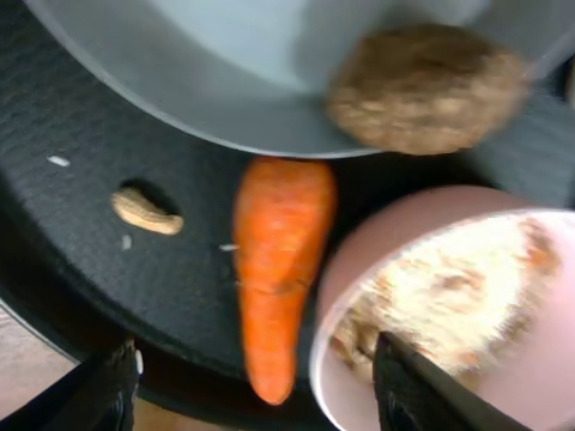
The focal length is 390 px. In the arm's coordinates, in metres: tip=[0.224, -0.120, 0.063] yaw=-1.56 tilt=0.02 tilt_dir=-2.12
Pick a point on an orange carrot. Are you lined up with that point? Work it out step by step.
Orange carrot: at (276, 283)
Where the gripper would land: (254, 252)
Gap right in the image: about 0.008 m
Gap up in the image: about -0.012 m
Image right, in the arm's axes = (cos(yaw), sin(yaw)) = (cos(-1.56), sin(-1.56)) = (0.011, -1.000)
Image up, in the arm's axes = (-sin(yaw), cos(yaw)) = (1.000, 0.011)
Move = gap right * image right + gap up * image up = 0.008 * (0.011, -1.000) + (-0.012) * (1.000, 0.011) = (-0.012, -0.008) m
New position = tip + move = (0.224, -0.120) + (-0.012, -0.008) = (0.212, -0.128) m
Distance to move = sqrt((-0.012)^2 + (-0.008)^2) = 0.014 m
Lined up (within 0.02 m)? 0.014 < 0.02, so yes
